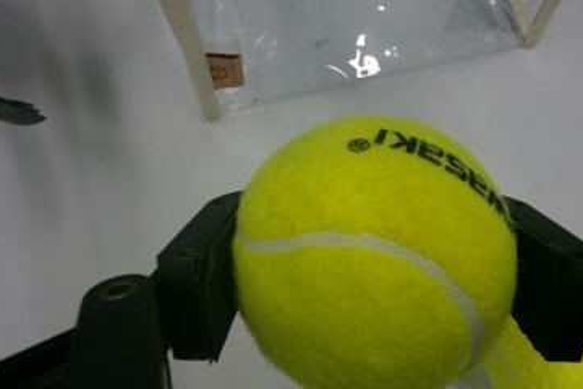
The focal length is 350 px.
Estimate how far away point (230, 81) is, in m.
0.201
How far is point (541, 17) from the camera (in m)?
0.245
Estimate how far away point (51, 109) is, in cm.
22.1
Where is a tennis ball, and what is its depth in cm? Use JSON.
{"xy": [374, 245], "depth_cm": 6.1}
